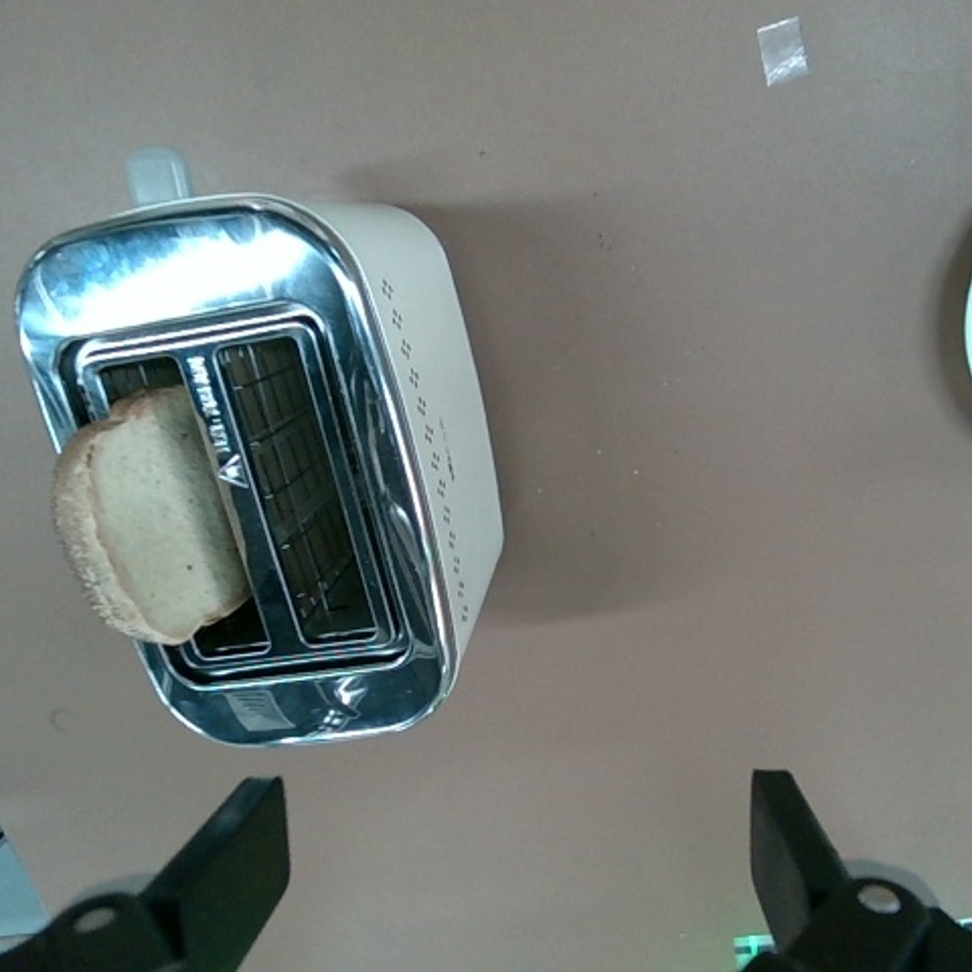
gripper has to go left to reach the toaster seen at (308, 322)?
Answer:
yes
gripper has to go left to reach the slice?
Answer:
yes
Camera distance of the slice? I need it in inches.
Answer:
around 12.5 in
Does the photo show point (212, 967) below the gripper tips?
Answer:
yes
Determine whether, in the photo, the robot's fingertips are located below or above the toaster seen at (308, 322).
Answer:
below
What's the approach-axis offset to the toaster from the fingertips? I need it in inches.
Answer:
around 6.2 in
